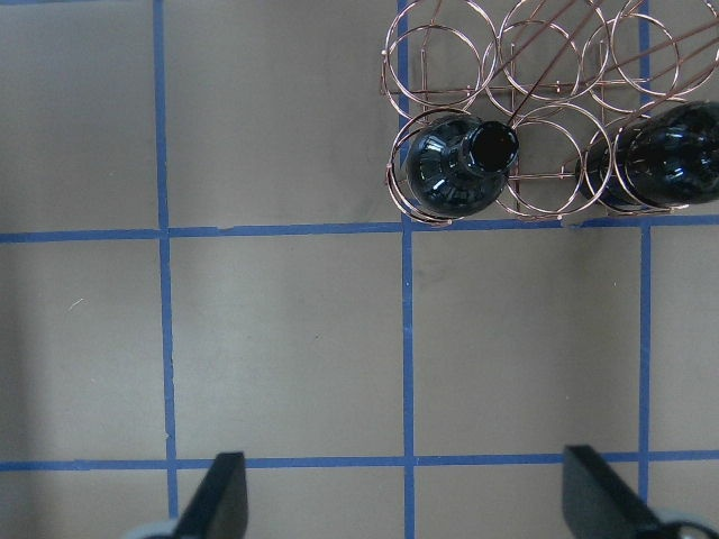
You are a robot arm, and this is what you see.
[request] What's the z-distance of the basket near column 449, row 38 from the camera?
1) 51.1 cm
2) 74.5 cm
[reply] 1)
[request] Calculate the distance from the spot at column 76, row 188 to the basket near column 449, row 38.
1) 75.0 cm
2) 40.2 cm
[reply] 2)
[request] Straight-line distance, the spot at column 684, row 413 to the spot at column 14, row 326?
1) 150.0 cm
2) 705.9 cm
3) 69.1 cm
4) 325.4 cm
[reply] 3)
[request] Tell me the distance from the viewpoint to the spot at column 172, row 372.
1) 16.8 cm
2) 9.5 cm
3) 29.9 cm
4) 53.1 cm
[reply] 4)
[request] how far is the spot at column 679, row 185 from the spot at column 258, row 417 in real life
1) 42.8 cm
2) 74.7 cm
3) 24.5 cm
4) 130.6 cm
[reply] 1)
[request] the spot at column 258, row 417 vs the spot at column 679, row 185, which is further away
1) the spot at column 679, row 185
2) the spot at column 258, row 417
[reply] 2)
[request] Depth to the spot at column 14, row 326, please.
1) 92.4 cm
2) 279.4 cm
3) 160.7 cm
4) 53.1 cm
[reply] 4)
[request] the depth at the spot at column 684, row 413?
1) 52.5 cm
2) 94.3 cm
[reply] 1)
